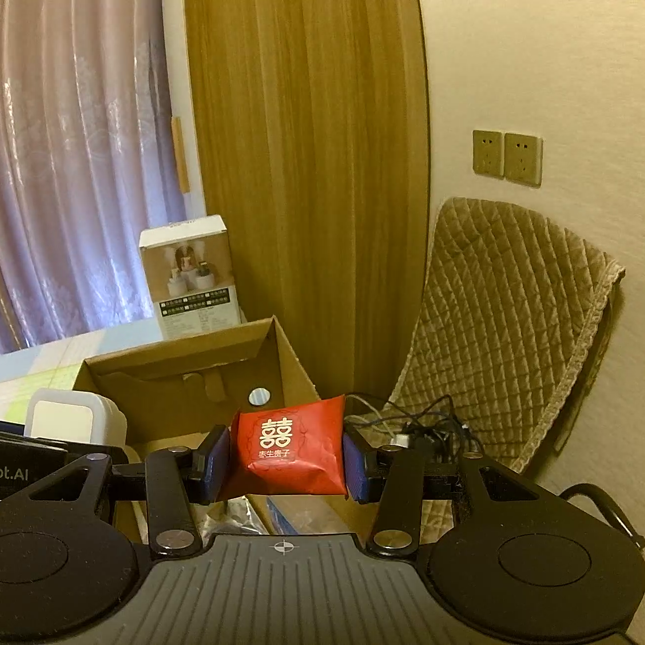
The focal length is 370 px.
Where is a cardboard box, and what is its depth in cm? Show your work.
Pixel: (186, 258)
Edge pixels: (148, 286), (231, 269)
Size in pixels = sqrt((231 - 148)^2 + (286 - 269)^2) = 85 px
True size ≈ 12.8 cm
Depth = focal length * true size / size in pixels = 370 * 12.8 / 85 = 55.7 cm
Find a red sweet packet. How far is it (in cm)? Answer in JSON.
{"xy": [288, 451], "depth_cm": 12.7}
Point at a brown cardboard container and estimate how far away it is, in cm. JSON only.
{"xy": [172, 390], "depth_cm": 39.1}
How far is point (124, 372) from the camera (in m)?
0.365
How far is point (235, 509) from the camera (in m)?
0.292
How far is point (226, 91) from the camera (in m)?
0.542
